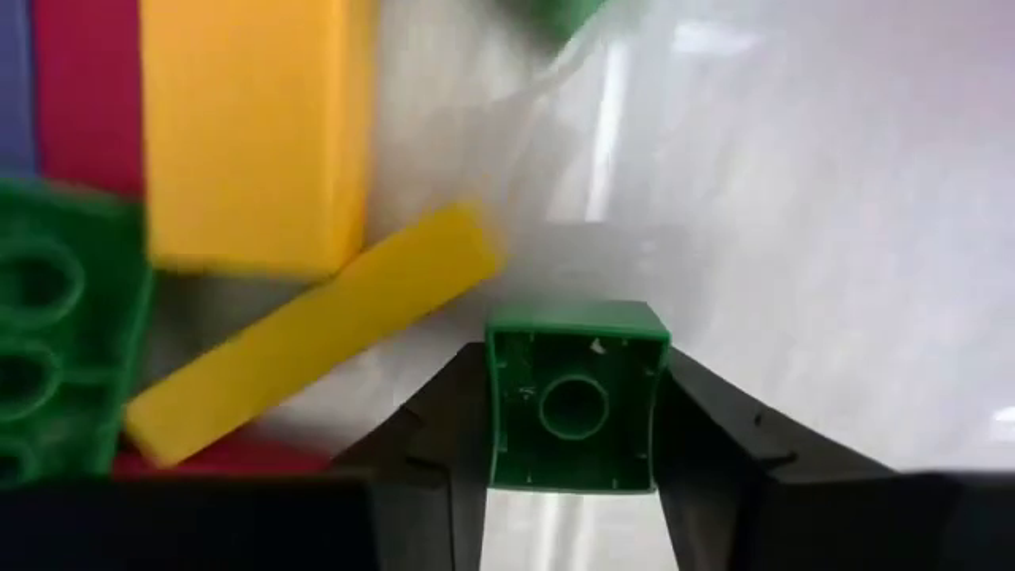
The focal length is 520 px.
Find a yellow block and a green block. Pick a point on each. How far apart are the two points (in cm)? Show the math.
Yellow block: at (438, 256), depth ≈ 9.4 cm
Green block: at (576, 351), depth ≈ 9.2 cm
Gap across the image ≈ 3.0 cm
Depth gap = 9.4 - 9.2 = 0.2 cm
Straight-line distance = √(gap across the image² + depth gap²) = √(3.0² + 0.2²) = 3.0 cm
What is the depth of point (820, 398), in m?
0.136
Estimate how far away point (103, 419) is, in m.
0.092
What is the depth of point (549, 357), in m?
0.092
